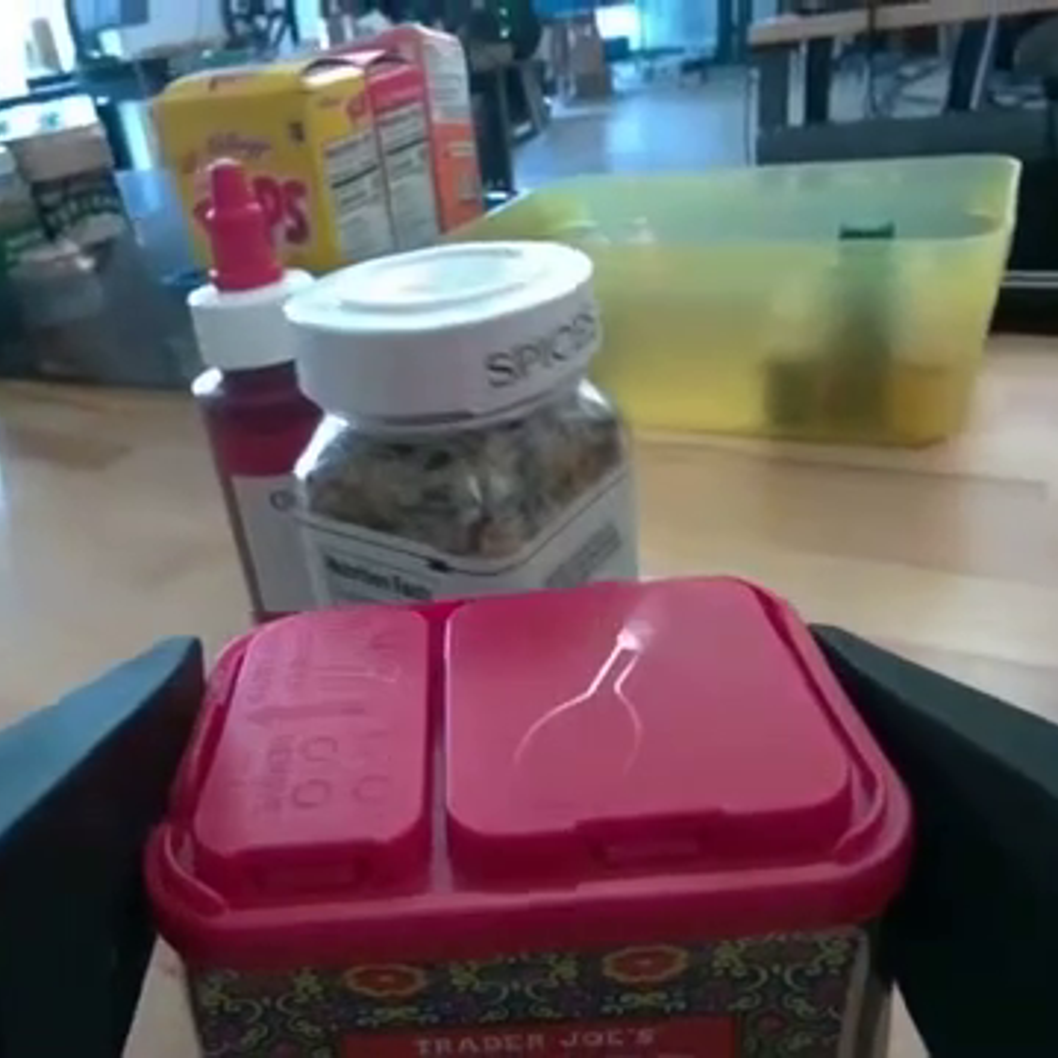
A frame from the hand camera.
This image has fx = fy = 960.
> Can you tell me which is farther away, the yellow tray or the red lid seen at [562, 768]?
The yellow tray.
> Depth of the red-capped bottle seen at [263, 415] from the viewer?
8.1 inches.
> From end to end, how long is the red lid seen at [562, 768]?
2.3 inches.
